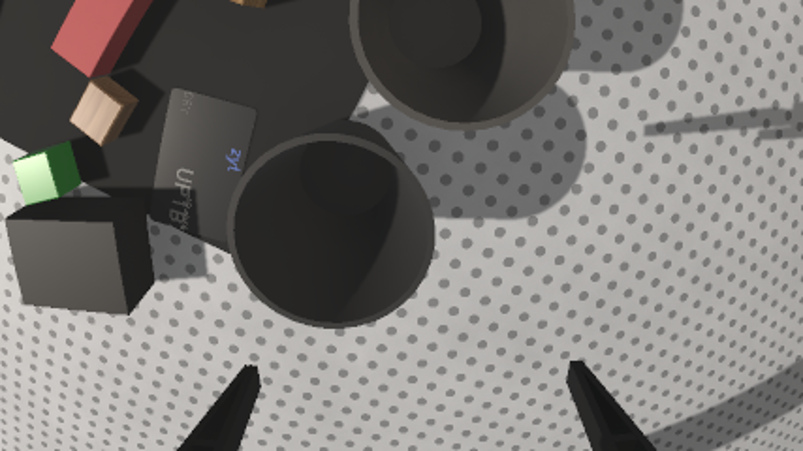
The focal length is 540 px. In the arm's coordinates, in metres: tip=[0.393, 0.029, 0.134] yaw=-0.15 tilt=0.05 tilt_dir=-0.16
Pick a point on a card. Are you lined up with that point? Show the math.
Card: at (200, 162)
Where the gripper would land: (395, 175)
Gap right in the picture ~ -0.115 m
Gap up in the picture ~ 0.008 m
Picture right, in the arm's axes = (cos(yaw), sin(yaw)) = (cos(-0.15), sin(-0.15)) = (0.989, -0.149)
Picture up, in the arm's axes = (-sin(yaw), cos(yaw)) = (0.149, 0.989)
Move = gap right * picture right + gap up * picture up = -0.115 * (0.989, -0.149) + 0.008 * (0.149, 0.989) = (-0.113, 0.025) m
New position = tip + move = (0.393, 0.029) + (-0.113, 0.025) = (0.280, 0.054) m
Distance to move = sqrt((-0.113)**2 + 0.025**2) = 0.116 m
Lined up (within 0.02 m)? 0.116 >= 0.02, so no
